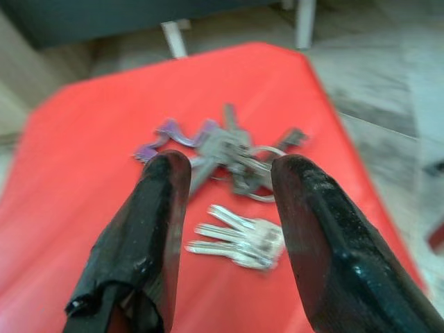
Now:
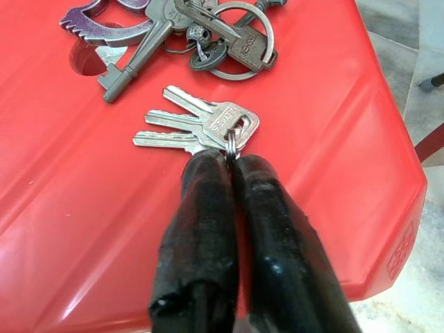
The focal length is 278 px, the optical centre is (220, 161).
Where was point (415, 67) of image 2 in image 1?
[417, 154]
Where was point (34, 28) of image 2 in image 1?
[115, 158]
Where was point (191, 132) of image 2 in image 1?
[233, 243]
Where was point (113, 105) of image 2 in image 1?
hidden
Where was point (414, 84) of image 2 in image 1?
[420, 168]
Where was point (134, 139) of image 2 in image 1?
[191, 248]
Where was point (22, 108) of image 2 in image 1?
[105, 220]
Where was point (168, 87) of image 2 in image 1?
[215, 206]
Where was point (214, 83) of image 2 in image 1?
[250, 203]
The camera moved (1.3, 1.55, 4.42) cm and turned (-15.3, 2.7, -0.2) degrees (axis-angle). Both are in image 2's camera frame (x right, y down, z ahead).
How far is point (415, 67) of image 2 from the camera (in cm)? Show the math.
Match in image 1: (417, 154)
Lens distortion: small
Corrected for the turn = (417, 154) rotated by (15.3, -2.7, 0.2) degrees = (406, 80)
Disparity in y = 80 - 67 = 13 px
Pixels from centre = 80 - 161 = -81 px
Depth = (focal length * move down - pixels from centre * move ahead) / disparity = (278 * 1.55 - (-81) * 4.42) / 13 = (430.9 - (-358.02)) / 13 = 788.92 / 13 = 60.7 cm
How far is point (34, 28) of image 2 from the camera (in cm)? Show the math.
Match in image 1: (115, 158)
Lens distortion: small
Corrected for the turn = (115, 158) rotated by (15.3, -2.7, 0.2) degrees = (95, 80)
Disparity in x = 95 - 34 = 61 px
Pixels from centre = 95 - 220 = -125 px
Depth = (focal length * move right - pixels from centre * move ahead) / disparity = (278 * 1.3 - (-125) * 4.42) / 61 = (361.4 - (-552.5)) / 61 = 913.9 / 61 = 15.0 cm
